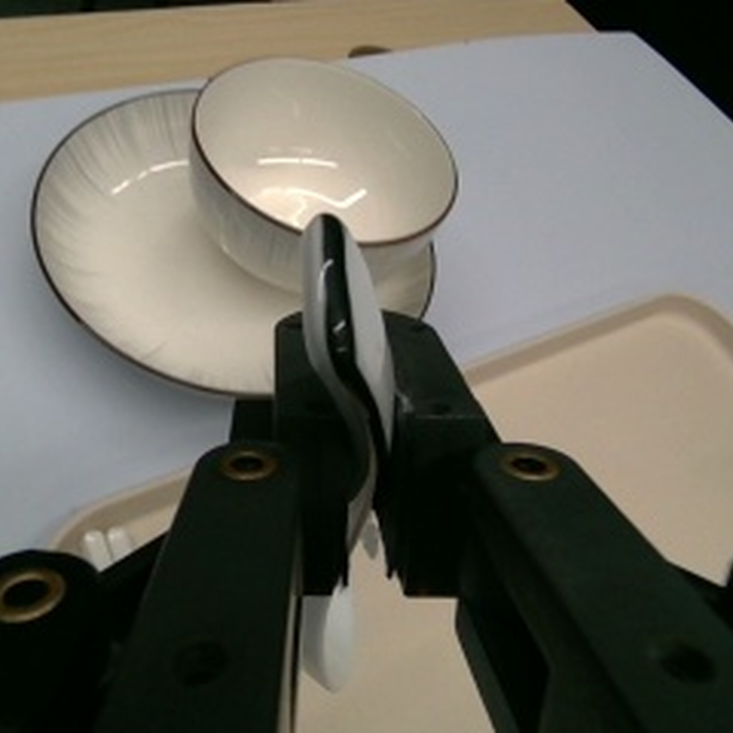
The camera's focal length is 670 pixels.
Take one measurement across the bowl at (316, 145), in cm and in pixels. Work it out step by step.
True span ~ 11.5 cm
Edge pixels: (190, 174), (456, 174)
Apparent span = 456 - 190 = 266 px
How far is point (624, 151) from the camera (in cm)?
46.2
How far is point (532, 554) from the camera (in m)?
0.061
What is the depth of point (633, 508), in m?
0.304
